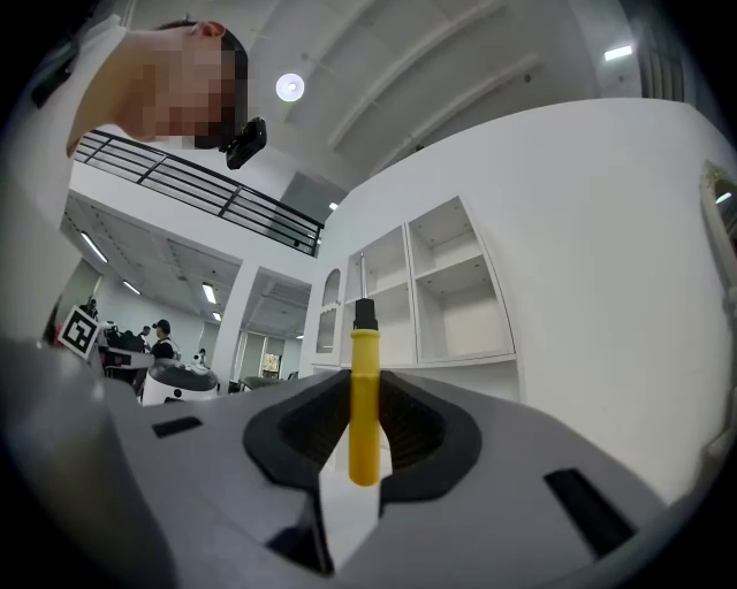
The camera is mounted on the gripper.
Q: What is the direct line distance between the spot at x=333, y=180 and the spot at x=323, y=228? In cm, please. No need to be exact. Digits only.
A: 154
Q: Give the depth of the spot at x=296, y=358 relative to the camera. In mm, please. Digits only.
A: 6401
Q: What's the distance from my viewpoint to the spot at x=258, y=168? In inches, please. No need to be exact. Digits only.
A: 107
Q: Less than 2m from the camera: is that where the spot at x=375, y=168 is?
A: no
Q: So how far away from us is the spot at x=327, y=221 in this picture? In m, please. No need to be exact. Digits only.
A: 2.93
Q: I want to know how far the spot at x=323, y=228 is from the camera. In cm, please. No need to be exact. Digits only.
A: 303
